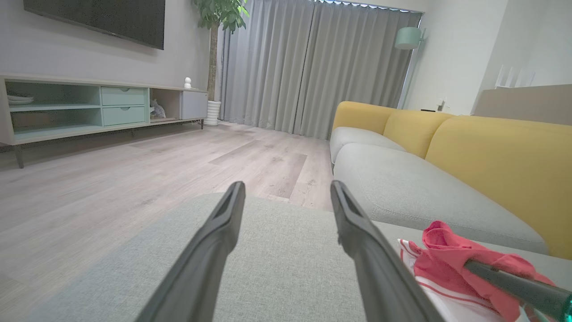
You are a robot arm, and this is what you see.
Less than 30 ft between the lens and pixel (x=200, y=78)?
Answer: Yes
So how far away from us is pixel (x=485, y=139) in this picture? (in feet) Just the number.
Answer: 3.3
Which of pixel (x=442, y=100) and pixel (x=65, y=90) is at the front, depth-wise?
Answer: pixel (x=65, y=90)
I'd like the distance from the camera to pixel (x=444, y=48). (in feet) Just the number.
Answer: 7.2
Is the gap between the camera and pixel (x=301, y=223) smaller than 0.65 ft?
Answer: No
